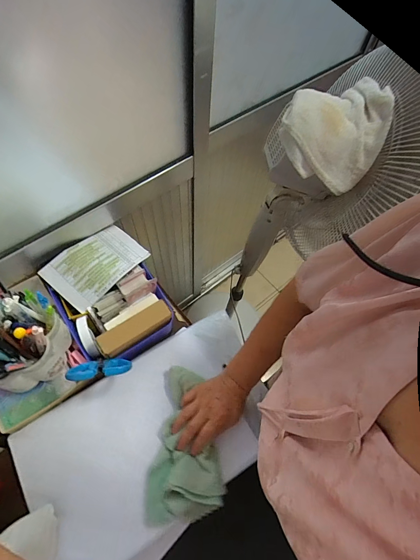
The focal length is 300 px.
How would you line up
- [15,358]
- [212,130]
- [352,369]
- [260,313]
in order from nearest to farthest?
[352,369] → [15,358] → [212,130] → [260,313]

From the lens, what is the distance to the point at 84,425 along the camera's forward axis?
1.776 ft

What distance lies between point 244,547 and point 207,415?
242mm

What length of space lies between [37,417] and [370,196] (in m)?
0.696

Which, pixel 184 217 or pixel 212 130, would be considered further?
pixel 184 217

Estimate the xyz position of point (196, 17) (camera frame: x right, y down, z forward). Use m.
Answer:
(-0.023, -0.435, 0.498)

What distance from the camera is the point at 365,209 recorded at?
19.85 inches

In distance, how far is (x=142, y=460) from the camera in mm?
521

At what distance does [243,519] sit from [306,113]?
2.336 ft

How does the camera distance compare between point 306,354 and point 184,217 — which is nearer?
point 306,354

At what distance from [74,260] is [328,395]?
0.534 metres

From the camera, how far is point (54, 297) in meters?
0.615

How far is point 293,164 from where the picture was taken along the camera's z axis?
49.5 cm

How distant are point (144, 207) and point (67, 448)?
0.535 m

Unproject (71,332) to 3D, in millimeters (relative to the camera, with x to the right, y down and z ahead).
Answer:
(-269, 101, 583)

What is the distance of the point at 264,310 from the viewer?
1587 mm

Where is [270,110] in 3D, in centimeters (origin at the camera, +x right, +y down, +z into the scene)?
(17.1, -48.0, 85.1)

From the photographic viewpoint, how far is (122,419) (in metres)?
0.549

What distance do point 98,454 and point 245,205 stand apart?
114.6 cm

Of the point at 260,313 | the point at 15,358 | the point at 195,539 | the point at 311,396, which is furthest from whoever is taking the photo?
the point at 260,313

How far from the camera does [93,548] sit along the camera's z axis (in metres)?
0.457

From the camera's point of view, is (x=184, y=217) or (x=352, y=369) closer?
(x=352, y=369)

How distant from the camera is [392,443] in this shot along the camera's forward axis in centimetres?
23.1
